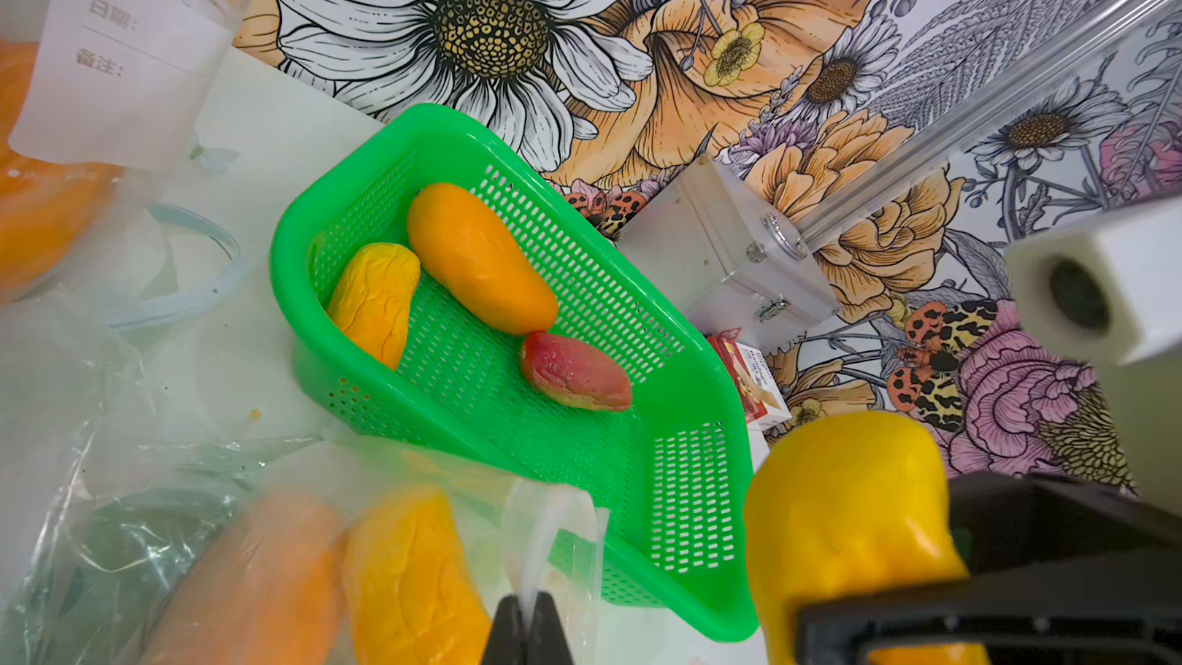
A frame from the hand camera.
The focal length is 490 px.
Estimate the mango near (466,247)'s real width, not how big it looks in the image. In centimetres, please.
6.9

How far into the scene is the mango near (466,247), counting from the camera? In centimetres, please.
37.9

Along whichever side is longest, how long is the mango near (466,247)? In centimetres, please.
14.7

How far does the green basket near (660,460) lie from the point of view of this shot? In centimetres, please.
47.5

